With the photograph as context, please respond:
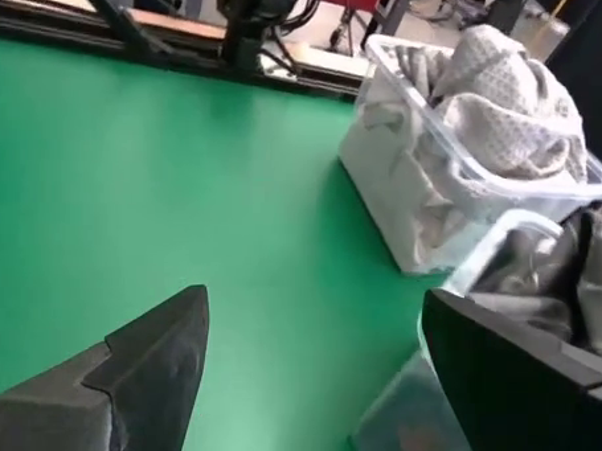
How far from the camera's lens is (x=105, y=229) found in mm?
377

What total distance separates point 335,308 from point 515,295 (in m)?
0.174

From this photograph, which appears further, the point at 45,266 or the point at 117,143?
the point at 117,143

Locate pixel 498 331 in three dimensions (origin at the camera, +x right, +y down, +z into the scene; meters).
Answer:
(0.036, 0.020, 0.081)

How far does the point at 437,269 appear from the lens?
0.466m

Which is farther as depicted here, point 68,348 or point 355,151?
point 355,151

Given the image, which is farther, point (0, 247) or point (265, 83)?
point (265, 83)

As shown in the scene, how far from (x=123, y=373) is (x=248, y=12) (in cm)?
59.7

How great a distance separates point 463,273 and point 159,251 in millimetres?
255

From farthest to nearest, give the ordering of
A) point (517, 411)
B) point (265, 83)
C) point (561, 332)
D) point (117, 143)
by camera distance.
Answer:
1. point (265, 83)
2. point (117, 143)
3. point (561, 332)
4. point (517, 411)

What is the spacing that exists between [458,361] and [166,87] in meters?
0.569

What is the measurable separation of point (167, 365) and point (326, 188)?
46.1 centimetres

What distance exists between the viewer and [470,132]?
40.6cm

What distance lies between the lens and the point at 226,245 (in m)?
0.411

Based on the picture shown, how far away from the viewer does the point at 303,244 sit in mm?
446

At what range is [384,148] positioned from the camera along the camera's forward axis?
1.604 feet

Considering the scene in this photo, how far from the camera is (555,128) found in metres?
0.414

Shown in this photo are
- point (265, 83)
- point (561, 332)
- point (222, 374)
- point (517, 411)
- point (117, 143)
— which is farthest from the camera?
point (265, 83)

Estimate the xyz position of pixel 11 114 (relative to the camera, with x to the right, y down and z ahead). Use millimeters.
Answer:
(-310, -119, 440)

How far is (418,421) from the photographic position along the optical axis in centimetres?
26.4

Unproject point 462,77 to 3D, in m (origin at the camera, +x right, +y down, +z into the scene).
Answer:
(0.161, -0.149, 0.438)

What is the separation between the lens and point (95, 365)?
0.062 m

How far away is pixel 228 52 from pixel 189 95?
0.101 metres
